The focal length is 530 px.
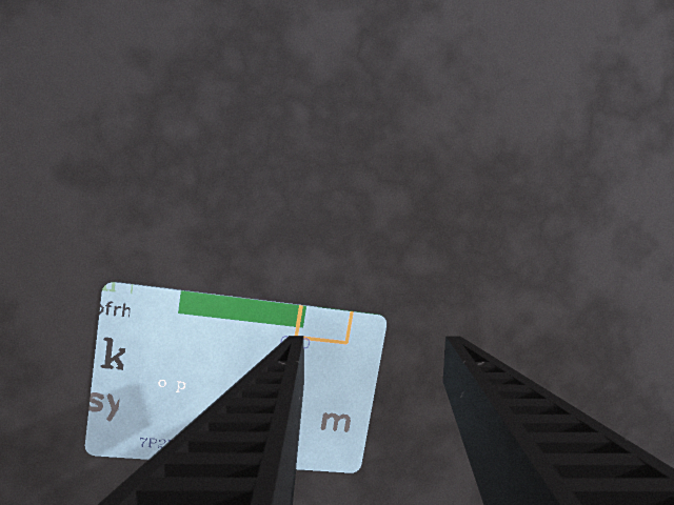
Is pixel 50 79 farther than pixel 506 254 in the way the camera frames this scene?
No

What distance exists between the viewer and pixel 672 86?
0.17 metres

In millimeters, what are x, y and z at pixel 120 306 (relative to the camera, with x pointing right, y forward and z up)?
(-63, 154, -16)

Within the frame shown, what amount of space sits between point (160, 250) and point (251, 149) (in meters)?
0.04

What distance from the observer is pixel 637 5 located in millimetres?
166

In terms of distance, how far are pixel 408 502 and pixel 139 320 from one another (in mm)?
108

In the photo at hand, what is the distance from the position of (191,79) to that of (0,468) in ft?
0.42

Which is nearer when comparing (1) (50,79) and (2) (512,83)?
(1) (50,79)

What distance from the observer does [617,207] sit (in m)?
0.17

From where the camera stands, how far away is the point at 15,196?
14.6 centimetres

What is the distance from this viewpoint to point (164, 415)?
0.529 feet

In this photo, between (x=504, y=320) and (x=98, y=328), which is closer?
(x=98, y=328)

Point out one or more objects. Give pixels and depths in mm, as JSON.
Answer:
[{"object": "card", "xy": [211, 348], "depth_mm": 160}]

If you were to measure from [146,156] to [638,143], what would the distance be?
0.508ft

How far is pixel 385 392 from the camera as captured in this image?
0.565ft

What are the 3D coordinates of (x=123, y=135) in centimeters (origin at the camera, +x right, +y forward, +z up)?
(-6.0, 14.8, 3.3)

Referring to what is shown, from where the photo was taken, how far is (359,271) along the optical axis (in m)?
0.17

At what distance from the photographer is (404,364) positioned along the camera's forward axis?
172 millimetres
